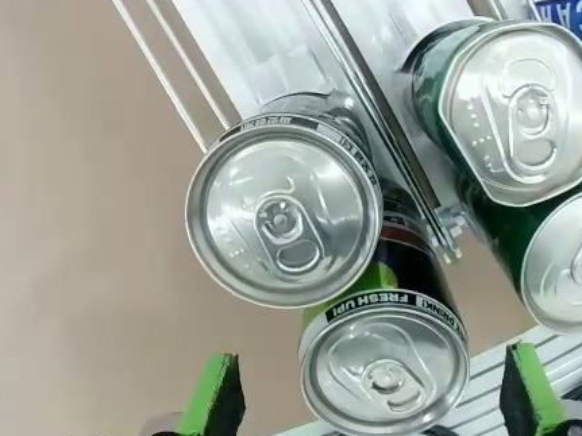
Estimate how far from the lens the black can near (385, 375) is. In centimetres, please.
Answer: 14.5 centimetres
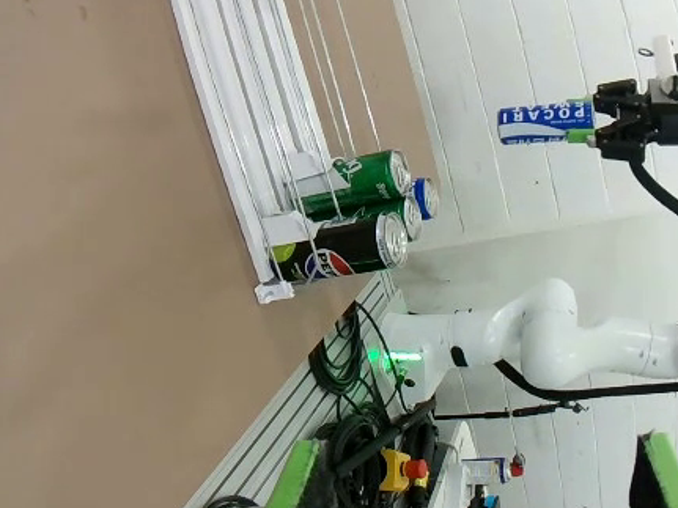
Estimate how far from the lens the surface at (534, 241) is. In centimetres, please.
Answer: 200.7 centimetres
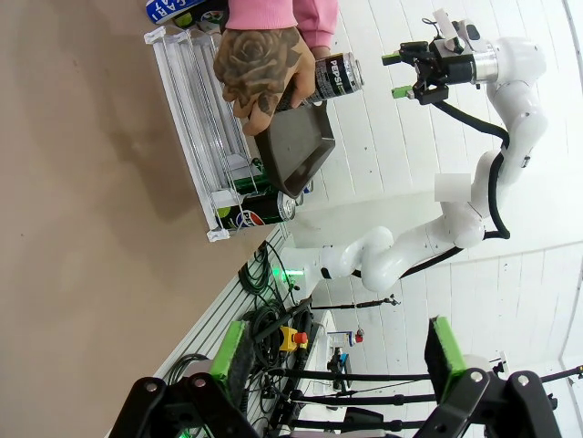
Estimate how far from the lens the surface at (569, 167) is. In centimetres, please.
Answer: 152.6 centimetres
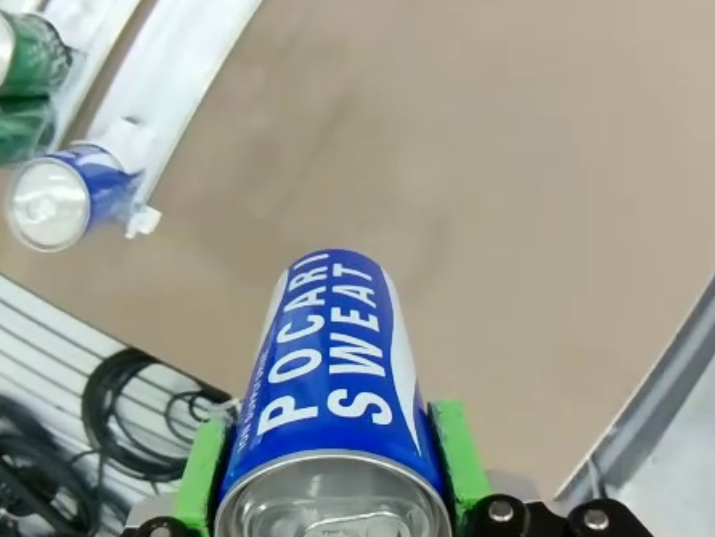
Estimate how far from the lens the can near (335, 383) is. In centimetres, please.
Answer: 12.3 centimetres
